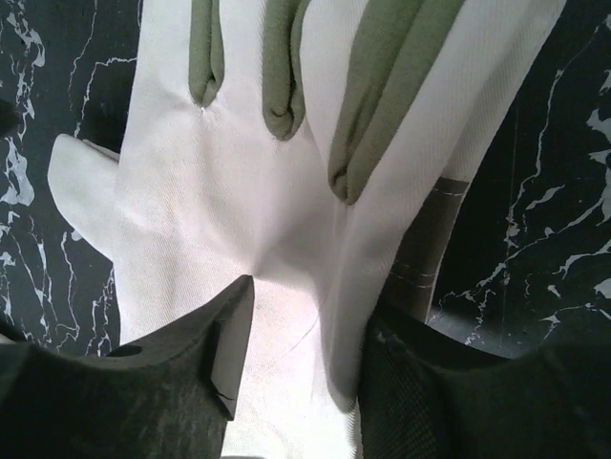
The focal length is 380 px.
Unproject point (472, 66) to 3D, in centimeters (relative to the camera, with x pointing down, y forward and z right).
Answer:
(-4.0, 8.8, 3.9)

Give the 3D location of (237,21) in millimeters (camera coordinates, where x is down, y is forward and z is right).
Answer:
(-68, 120, -22)

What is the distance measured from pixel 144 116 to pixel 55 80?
0.088m

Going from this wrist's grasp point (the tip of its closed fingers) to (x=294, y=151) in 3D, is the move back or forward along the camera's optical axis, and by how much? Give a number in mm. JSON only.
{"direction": "back", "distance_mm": 19}

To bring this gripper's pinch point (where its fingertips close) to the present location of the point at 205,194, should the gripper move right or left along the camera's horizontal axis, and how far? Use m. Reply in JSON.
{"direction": "left", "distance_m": 0.036}

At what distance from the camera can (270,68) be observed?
0.120 metres

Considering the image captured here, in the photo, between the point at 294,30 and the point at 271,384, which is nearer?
the point at 294,30

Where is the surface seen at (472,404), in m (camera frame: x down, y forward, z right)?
(0.022, 0.047, 0.021)

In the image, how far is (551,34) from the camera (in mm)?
109

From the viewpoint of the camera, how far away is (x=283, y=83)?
0.396 ft

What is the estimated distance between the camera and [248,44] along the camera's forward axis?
120mm

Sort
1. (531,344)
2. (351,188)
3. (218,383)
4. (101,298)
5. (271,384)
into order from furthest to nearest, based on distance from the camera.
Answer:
(101,298)
(271,384)
(531,344)
(351,188)
(218,383)

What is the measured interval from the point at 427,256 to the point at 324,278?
40 mm

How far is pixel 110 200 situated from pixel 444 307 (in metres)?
0.146

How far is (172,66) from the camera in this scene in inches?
5.33

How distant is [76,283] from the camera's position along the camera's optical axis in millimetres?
225

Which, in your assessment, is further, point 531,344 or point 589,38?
point 531,344

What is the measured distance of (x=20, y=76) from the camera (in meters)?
0.198

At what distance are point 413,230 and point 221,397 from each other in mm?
72

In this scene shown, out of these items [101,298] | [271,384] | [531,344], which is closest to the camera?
[531,344]

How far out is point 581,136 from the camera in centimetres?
11.3

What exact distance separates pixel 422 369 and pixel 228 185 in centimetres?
10.5

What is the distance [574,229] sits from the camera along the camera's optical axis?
0.392 feet

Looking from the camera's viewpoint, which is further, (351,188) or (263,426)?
(263,426)

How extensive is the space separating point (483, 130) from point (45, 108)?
0.701 ft

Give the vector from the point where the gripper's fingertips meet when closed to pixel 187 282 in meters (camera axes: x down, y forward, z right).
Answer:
(0.001, 0.009, -0.048)

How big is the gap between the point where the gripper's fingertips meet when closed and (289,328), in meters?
0.024
